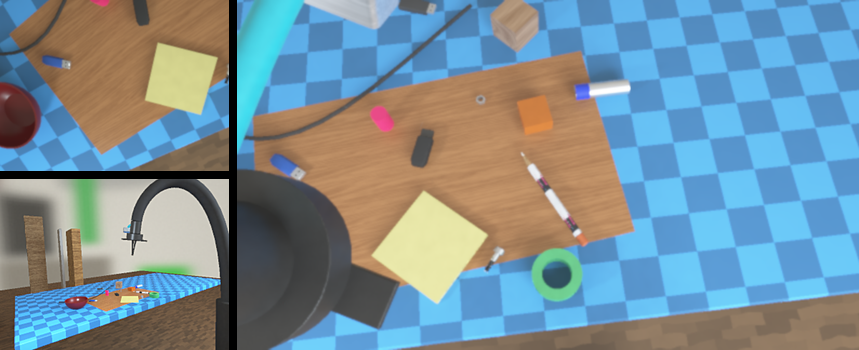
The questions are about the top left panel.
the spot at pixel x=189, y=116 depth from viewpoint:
0.347 metres
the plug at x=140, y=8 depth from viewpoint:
0.335 metres
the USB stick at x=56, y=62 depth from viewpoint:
0.394 metres
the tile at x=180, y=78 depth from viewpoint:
0.336 metres
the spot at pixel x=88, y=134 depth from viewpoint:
0.408 metres
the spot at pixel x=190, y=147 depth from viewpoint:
0.994 metres
